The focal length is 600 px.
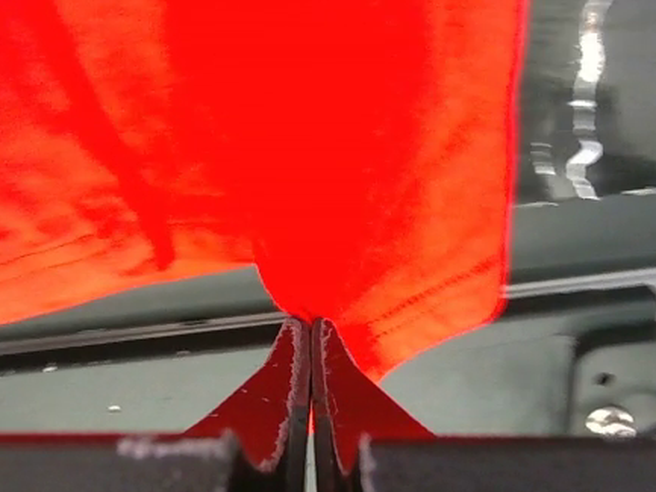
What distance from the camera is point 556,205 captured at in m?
0.197

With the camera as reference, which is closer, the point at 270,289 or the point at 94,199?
the point at 94,199

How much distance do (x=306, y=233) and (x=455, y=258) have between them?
0.050 metres

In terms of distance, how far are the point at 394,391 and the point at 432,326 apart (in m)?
0.035

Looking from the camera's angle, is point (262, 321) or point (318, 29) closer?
point (318, 29)

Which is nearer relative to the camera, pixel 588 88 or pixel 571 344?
pixel 588 88

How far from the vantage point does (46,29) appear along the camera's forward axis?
16.3 centimetres

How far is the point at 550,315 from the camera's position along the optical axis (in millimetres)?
216

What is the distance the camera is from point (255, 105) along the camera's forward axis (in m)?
0.176

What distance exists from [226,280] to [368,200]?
0.205ft

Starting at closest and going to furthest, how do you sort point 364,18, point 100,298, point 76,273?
point 364,18
point 76,273
point 100,298

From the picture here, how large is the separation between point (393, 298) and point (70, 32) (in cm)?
12.7

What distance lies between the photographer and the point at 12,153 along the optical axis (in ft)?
0.580

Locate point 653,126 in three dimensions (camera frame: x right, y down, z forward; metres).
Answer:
(0.101, -0.037, 0.185)

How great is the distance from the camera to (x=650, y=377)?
8.56 inches

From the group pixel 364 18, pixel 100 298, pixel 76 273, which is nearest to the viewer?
pixel 364 18

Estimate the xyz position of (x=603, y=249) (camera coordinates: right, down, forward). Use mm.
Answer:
(97, 1, 210)

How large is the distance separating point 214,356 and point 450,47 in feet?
0.437

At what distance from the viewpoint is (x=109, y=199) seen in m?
0.182

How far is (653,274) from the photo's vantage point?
0.216 m

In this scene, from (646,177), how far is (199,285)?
0.511 feet

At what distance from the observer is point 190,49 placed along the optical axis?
169 millimetres

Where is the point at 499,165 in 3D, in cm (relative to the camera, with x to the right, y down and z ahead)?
(5.4, -2.5, 18.7)
